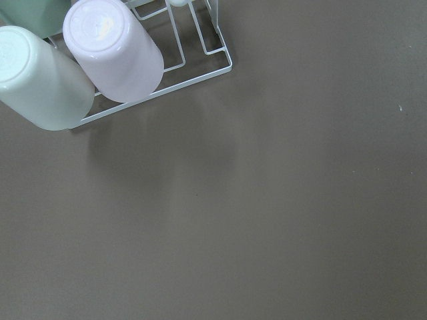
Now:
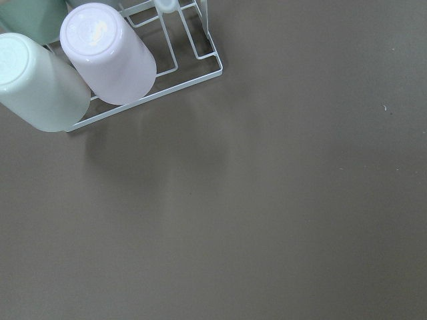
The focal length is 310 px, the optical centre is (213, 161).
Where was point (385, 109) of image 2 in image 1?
[401, 109]
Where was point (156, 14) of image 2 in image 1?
[164, 6]
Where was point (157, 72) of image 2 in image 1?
[165, 67]
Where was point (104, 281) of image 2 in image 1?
[107, 284]
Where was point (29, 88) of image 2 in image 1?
[30, 85]
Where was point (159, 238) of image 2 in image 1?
[164, 240]
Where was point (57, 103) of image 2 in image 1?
[60, 100]
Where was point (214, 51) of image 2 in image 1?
[223, 46]
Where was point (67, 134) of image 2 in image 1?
[70, 131]
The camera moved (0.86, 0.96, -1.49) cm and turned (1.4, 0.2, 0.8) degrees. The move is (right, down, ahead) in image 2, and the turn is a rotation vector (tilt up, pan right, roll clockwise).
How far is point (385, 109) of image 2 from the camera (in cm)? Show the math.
Match in image 1: (401, 109)
Lens distortion: small
Without the rotation = (401, 109) rotated by (-1.4, -0.2, -0.8) degrees = (398, 114)
Disparity in x = 398 - 385 = 13 px
Pixels from centre = 398 - 213 = 185 px
Depth = (focal length · move right - pixels from centre · move ahead) / disparity = (310 · 0.86 - 185 · (-1.49)) / 13 = (266.6 - (-275.65)) / 13 = 542.25 / 13 = 41.7 cm
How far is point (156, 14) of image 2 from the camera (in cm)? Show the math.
Match in image 1: (164, 6)
Lens distortion: small
Without the rotation = (164, 6) rotated by (-1.4, -0.2, -0.8) degrees = (161, 16)
Disparity in x = 161 - 156 = 5 px, too small to triangulate
Depth by eye ≈ 43.7 cm
